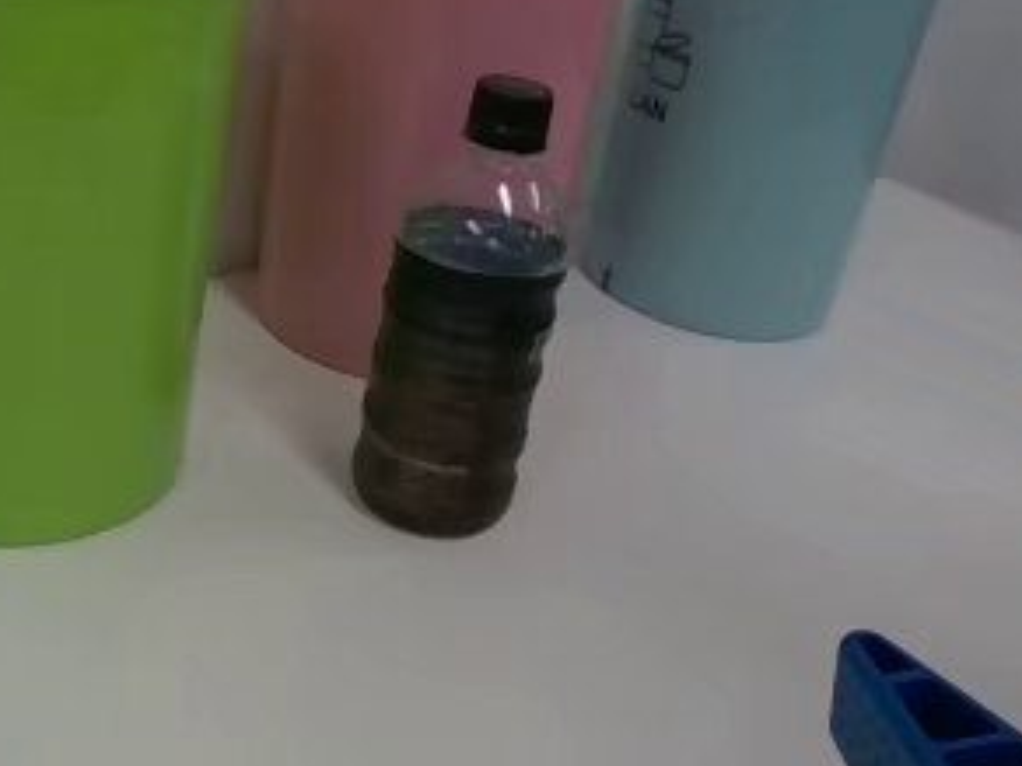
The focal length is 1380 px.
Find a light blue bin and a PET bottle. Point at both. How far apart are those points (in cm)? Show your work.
Light blue bin: pixel (757, 106), depth ~ 67.5 cm
PET bottle: pixel (460, 323), depth ~ 48.3 cm
Gap across the image ~ 19.3 cm
Depth gap = 67.5 - 48.3 = 19.2 cm
Total distance = sqrt(gap across the image**2 + depth gap**2) = sqrt(19.3**2 + 19.2**2) = 27.2 cm
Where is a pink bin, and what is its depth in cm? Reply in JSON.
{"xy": [414, 106], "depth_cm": 57.3}
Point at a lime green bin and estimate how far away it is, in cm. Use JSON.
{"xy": [12, 201], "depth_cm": 43.2}
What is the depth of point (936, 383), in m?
0.696
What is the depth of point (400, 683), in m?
0.449
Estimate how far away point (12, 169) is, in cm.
42.7
